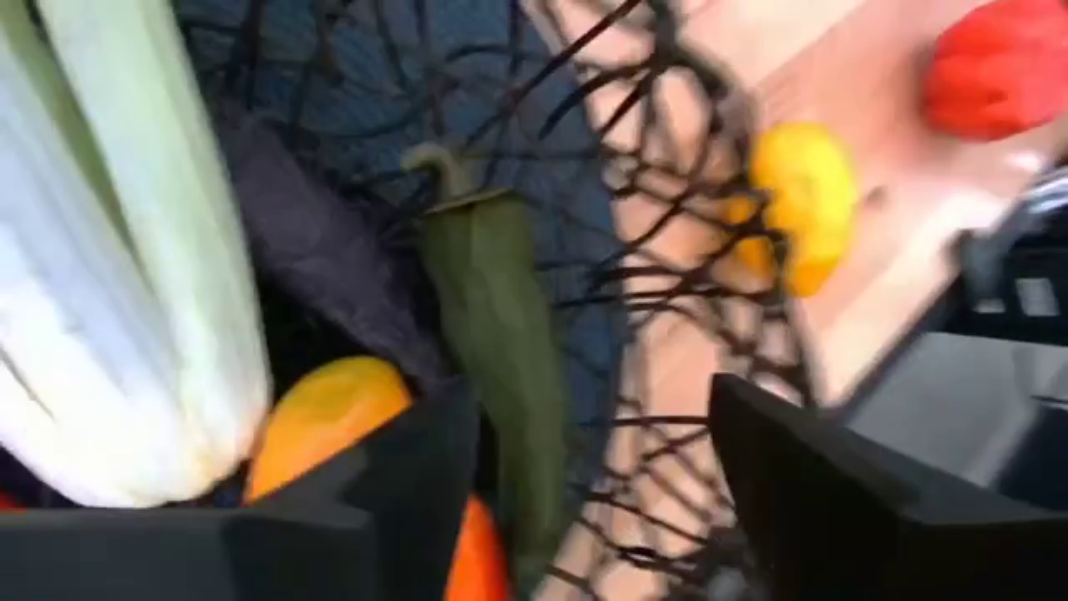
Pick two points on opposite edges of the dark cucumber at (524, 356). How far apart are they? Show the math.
Real size ≈ 3.1 cm
Endpoints: (463, 371), (559, 349)
Size in the image = √((559 - 463)² + (371 - 349)²) = 98 px
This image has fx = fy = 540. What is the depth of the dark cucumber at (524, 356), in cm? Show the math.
Depth = focal length · real size / size in the image = 540 · 3.1 / 98 = 17.1 cm
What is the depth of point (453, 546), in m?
0.088
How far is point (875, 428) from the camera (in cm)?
161.3
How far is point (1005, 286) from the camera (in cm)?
54.2
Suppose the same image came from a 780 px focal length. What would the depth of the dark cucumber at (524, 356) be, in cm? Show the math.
Depth = focal length · real size / size in the image = 780 · 3.1 / 98 = 24.7 cm
